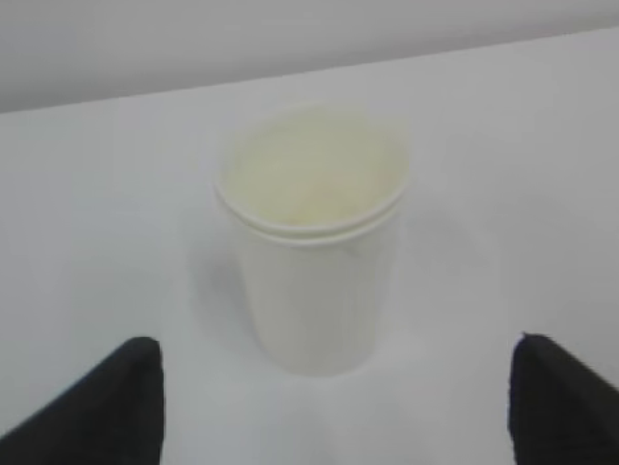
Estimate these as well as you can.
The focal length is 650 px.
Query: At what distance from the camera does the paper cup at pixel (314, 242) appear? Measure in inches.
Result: 7.8 inches
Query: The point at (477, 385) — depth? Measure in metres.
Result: 0.253 metres
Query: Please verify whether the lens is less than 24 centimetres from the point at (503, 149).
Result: Nope
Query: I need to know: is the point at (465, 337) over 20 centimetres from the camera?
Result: Yep
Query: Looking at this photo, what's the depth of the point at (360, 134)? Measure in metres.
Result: 0.243 metres
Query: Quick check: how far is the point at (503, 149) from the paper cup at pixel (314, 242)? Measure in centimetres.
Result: 21.6 centimetres
